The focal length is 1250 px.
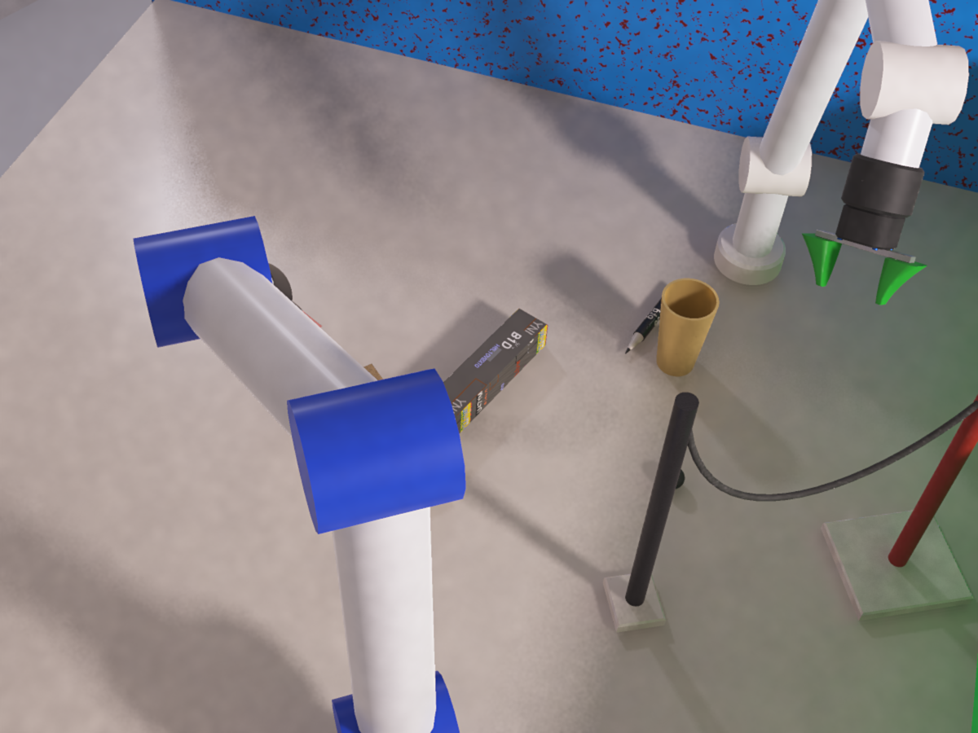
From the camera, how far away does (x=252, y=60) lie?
1876mm

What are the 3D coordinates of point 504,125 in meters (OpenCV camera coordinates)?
(0.023, -0.349, 1.805)

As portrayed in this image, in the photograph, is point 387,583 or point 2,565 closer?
point 387,583

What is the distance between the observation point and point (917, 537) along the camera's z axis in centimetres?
129.7

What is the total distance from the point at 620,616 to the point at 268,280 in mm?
562

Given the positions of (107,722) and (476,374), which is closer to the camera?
(107,722)

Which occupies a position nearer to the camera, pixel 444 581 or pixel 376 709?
pixel 376 709

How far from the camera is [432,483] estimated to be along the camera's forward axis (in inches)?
30.49

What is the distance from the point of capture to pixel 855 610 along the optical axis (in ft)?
4.334

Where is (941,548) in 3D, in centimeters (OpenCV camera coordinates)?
(49.3, 19.8, 136.1)

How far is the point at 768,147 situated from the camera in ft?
4.777

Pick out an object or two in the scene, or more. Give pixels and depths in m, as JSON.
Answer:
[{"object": "cup", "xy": [682, 331], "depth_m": 1.444}]

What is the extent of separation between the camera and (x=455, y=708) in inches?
48.74

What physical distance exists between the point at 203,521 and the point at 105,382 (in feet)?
0.778

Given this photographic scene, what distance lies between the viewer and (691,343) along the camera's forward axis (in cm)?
146.3

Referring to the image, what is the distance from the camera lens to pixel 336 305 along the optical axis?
5.152 ft

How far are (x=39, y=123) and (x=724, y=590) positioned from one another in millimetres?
2382

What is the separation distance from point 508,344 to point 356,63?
624mm
